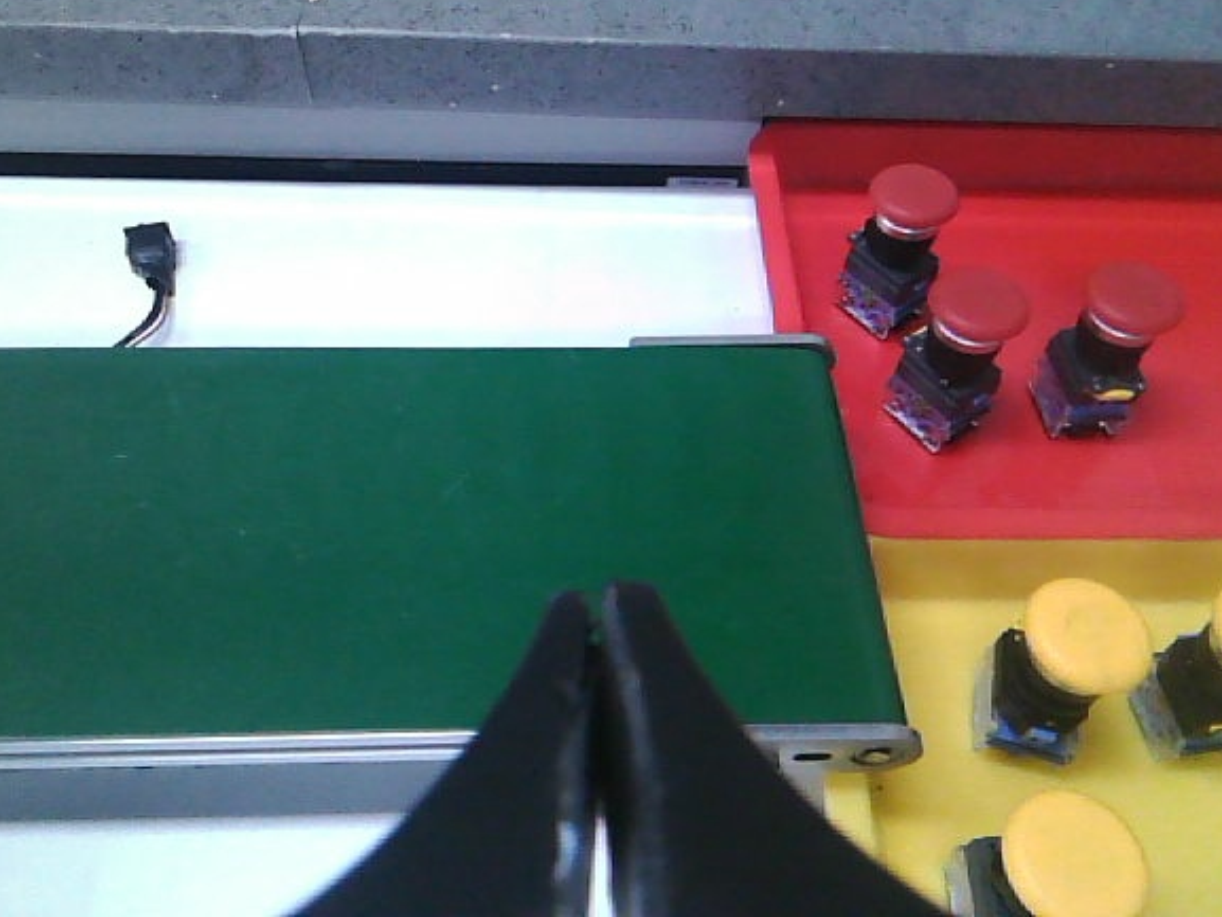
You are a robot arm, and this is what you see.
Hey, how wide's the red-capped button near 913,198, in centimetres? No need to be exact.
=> 4 centimetres
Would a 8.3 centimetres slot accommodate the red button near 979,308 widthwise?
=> yes
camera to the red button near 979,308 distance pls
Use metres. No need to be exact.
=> 0.40 metres
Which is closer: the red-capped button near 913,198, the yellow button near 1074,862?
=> the yellow button
